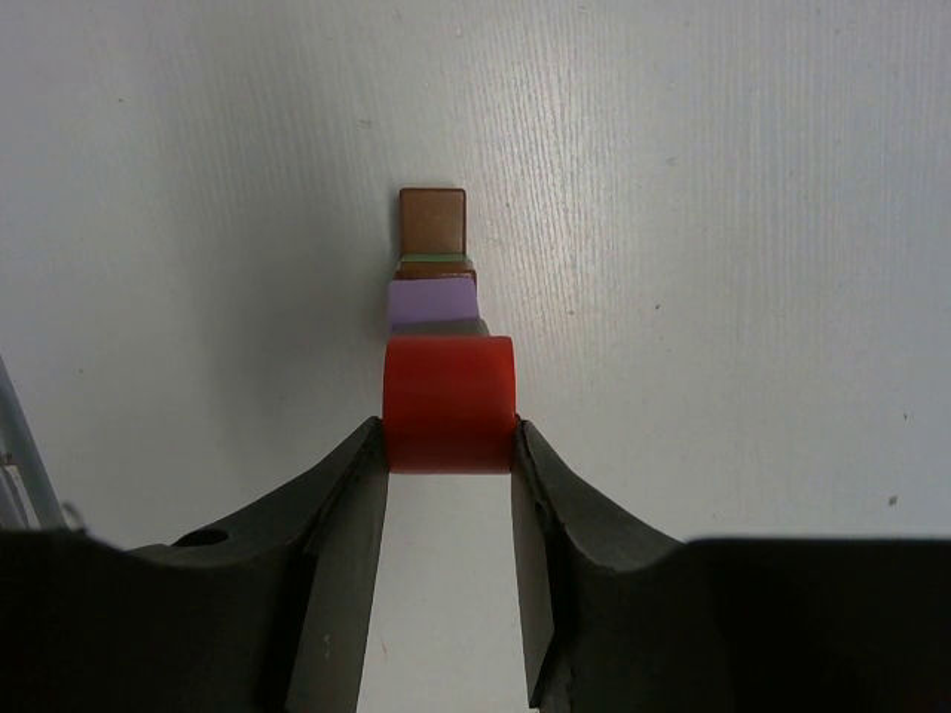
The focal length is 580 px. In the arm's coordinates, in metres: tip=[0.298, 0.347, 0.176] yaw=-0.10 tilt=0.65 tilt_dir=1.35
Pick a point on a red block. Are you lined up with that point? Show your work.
Red block: at (449, 403)
Spot straight below the gripper: (451, 430)
Offset right in the image ~ -0.001 m
Offset up in the image ~ 0.011 m
Image right, in the arm's axes = (cos(yaw), sin(yaw)) = (cos(-0.10), sin(-0.10)) = (0.995, -0.100)
Image up, in the arm's axes = (-sin(yaw), cos(yaw)) = (0.100, 0.995)
Move = offset right * image right + offset up * image up = -0.001 * (0.995, -0.100) + 0.011 * (0.100, 0.995) = (0.000, 0.011) m
Target = tip + move = (0.298, 0.347) + (0.000, 0.011) = (0.298, 0.358) m
Length of the move = sqrt(0.000**2 + 0.011**2) = 0.011 m
Lined up (within 0.02 m)? 0.011 < 0.02, so yes
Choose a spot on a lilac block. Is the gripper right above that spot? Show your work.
Lilac block: at (434, 308)
Spot straight below the gripper: (451, 430)
Offset right in the image ~ -0.002 m
Offset up in the image ~ 0.024 m
Image right, in the arm's axes = (cos(yaw), sin(yaw)) = (cos(-0.10), sin(-0.10)) = (0.995, -0.100)
Image up, in the arm's axes = (-sin(yaw), cos(yaw)) = (0.100, 0.995)
Move = offset right * image right + offset up * image up = -0.002 * (0.995, -0.100) + 0.024 * (0.100, 0.995) = (0.000, 0.024) m
Target = tip + move = (0.298, 0.347) + (0.000, 0.024) = (0.298, 0.371) m
Length of the move = sqrt(0.000**2 + 0.024**2) = 0.024 m
Lined up (within 0.02 m)? 0.024 >= 0.02, so no
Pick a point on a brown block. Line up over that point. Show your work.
Brown block: at (433, 223)
Spot straight below the gripper: (451, 430)
Offset right in the image ~ -0.001 m
Offset up in the image ~ 0.051 m
Image right, in the arm's axes = (cos(yaw), sin(yaw)) = (cos(-0.10), sin(-0.10)) = (0.995, -0.100)
Image up, in the arm's axes = (-sin(yaw), cos(yaw)) = (0.100, 0.995)
Move = offset right * image right + offset up * image up = -0.001 * (0.995, -0.100) + 0.051 * (0.100, 0.995) = (0.004, 0.051) m
Target = tip + move = (0.298, 0.347) + (0.004, 0.051) = (0.302, 0.398) m
Length of the move = sqrt(0.004**2 + 0.051**2) = 0.051 m
Already lined up (within 0.02 m)? 0.051 >= 0.02, so no
